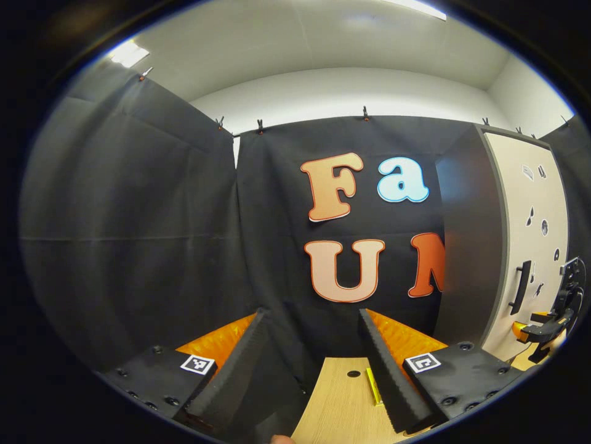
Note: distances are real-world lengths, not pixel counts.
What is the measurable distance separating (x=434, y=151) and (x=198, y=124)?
1052 mm

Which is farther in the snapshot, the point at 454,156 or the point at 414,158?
the point at 414,158

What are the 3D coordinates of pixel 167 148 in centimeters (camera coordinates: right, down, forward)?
(-41.0, -26.1, 49.0)

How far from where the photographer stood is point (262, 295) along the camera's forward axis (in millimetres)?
846

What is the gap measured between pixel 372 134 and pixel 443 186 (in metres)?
0.455

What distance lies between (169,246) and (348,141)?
86.5 centimetres

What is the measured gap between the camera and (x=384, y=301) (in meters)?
0.714

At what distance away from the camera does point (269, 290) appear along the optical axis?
2.795 ft

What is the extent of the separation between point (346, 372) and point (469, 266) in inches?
28.22

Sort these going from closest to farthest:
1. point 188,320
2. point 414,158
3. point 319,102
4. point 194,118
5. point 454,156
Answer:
point 454,156
point 188,320
point 194,118
point 414,158
point 319,102

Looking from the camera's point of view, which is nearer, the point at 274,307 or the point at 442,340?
the point at 442,340

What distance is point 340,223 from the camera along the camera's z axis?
80.7cm

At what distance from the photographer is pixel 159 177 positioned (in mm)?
467

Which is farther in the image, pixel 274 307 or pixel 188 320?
pixel 274 307

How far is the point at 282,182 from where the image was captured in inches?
35.24

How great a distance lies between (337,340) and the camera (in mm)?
781

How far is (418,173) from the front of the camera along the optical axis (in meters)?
0.717

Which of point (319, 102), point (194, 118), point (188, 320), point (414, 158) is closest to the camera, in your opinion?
point (188, 320)

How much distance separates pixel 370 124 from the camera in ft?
2.631

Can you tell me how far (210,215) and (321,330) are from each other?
768 mm

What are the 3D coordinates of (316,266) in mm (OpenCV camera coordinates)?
(87, 218, 822)

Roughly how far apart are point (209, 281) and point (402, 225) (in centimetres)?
78.0

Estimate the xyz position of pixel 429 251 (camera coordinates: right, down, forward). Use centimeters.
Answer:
(54.2, 13.8, 66.0)
